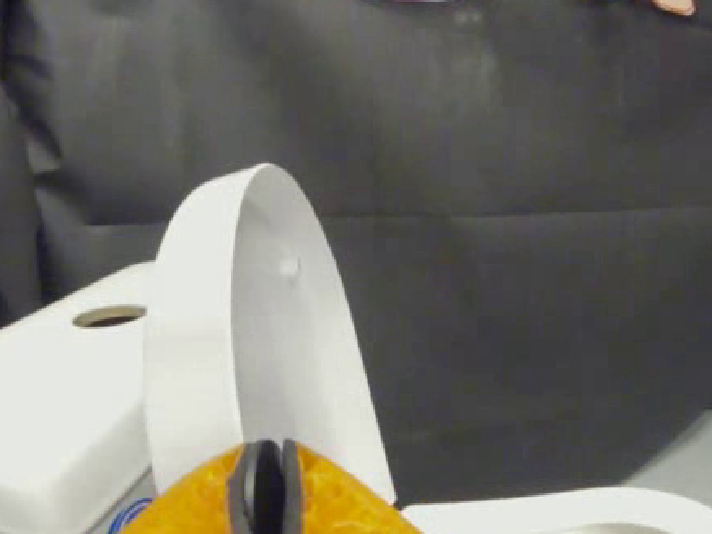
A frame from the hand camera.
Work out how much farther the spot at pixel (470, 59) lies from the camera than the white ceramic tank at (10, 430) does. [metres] 0.475
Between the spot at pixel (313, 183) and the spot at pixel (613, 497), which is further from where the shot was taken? spot at pixel (313, 183)
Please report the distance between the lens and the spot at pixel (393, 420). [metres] 0.722
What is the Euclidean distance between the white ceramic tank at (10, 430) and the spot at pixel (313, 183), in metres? 0.512
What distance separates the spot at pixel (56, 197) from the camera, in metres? 0.522
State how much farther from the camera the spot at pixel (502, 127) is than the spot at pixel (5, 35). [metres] 0.196
